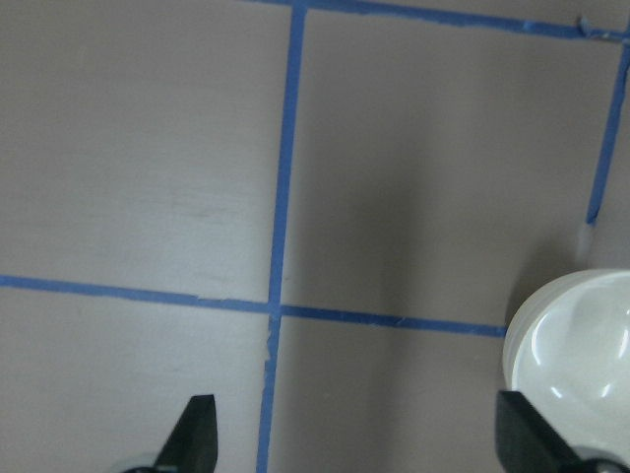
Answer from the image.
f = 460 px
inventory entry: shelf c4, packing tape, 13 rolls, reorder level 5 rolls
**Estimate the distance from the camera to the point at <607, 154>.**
35.2cm

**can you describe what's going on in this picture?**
it's a close view looking down at a plain greyish surface with blue lines crossing it like a grid. a white, empty-looking round dish sits at the right edge, partly cut off. dark gripper fingers poke in at the bottom.

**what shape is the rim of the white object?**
round

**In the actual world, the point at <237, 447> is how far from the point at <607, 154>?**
39.1cm

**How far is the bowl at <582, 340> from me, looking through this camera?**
38.0cm

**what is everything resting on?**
a flat grey surface with blue lines

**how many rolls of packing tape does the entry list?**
the entry lists 13 rolls of packing tape.

